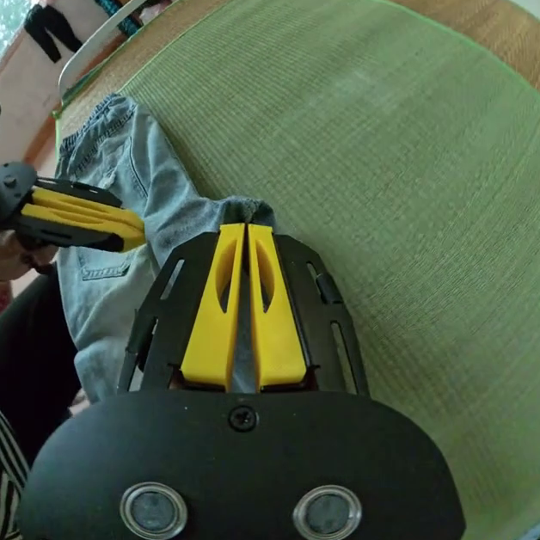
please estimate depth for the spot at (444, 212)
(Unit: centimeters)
19.3
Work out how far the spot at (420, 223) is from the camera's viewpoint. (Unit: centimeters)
20.0
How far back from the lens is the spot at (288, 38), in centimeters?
26.7
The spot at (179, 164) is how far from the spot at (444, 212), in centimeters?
29.4
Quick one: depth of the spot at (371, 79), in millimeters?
224
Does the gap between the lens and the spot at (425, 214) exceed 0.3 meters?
Nope
